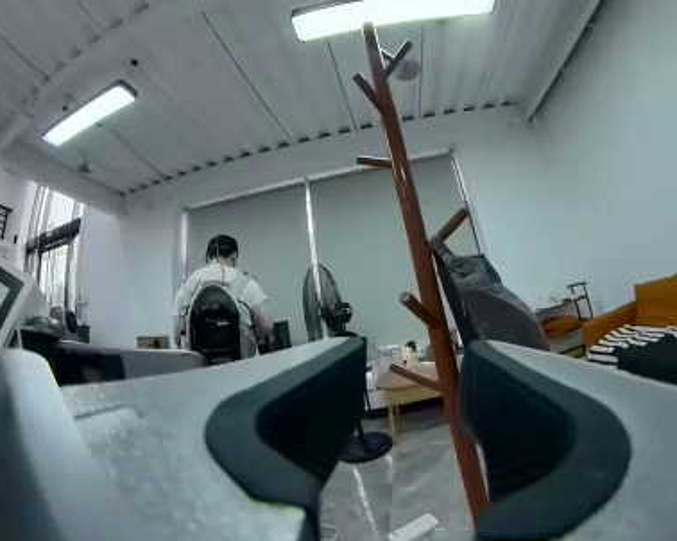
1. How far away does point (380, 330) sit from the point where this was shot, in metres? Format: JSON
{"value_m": 2.74}
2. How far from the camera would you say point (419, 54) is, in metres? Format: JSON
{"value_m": 1.66}
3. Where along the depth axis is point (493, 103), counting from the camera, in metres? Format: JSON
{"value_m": 2.23}
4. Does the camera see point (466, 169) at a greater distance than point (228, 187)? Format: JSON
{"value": false}
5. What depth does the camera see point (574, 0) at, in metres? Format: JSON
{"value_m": 0.83}
